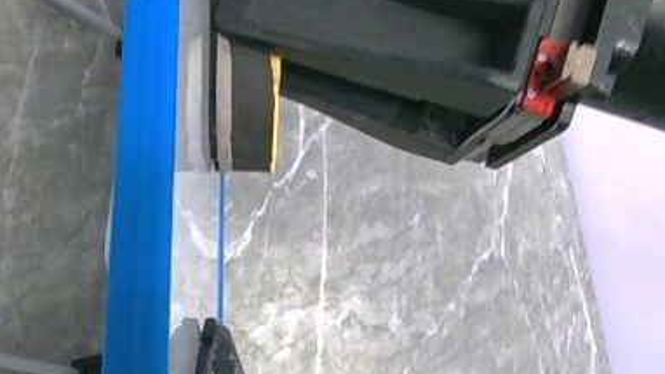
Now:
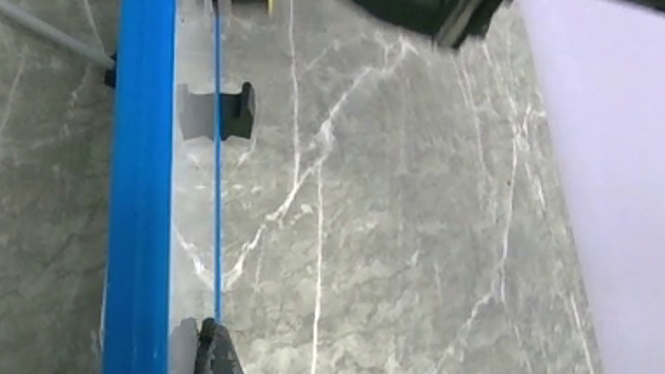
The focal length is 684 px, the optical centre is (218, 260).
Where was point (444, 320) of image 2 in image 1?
[445, 278]
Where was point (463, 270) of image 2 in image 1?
[464, 228]
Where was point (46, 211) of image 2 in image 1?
[65, 189]
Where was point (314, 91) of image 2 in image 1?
hidden
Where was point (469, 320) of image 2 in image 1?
[469, 277]
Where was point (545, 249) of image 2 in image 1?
[545, 204]
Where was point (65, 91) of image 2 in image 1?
[78, 70]
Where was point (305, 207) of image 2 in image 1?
[310, 173]
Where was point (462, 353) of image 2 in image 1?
[462, 309]
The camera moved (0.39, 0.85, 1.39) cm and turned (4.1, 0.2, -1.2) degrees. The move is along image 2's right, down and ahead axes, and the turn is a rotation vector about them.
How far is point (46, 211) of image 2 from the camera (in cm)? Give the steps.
In image 1: (65, 189)
Lens distortion: small
Corrected for the turn = (65, 189) rotated by (-4.1, -0.2, 1.2) degrees = (64, 235)
Parallax in y = 235 - 211 = 24 px
Pixels from centre = 235 - 260 = -25 px
Depth = (focal length × move down - pixels from centre × move ahead) / parallax = (684 × 0.85 - (-25) × 1.39) / 24 = (581.4 - (-34.75)) / 24 = 616.15 / 24 = 25.7 cm
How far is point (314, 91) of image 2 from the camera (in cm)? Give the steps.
In image 1: hidden, so can't triangulate
Depth by eye ≈ 39.6 cm
